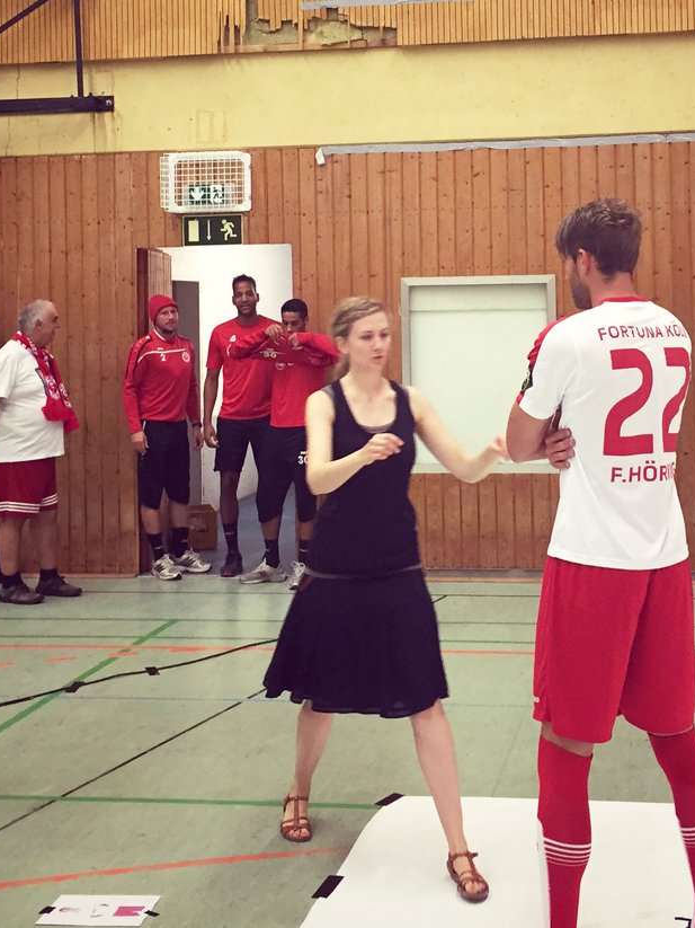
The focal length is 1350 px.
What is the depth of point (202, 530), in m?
11.125
